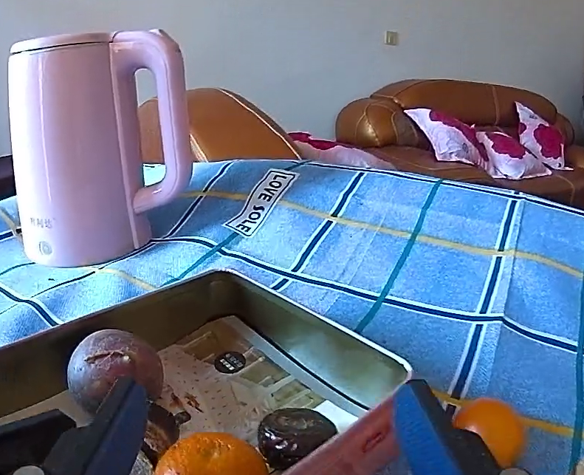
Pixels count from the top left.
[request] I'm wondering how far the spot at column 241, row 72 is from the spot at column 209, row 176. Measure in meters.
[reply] 1.98
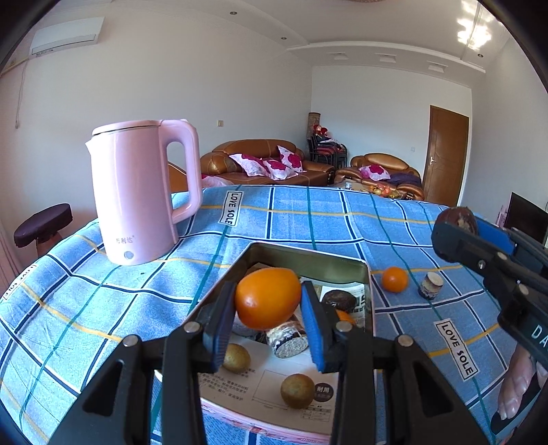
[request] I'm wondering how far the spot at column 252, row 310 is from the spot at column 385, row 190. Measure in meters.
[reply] 2.16
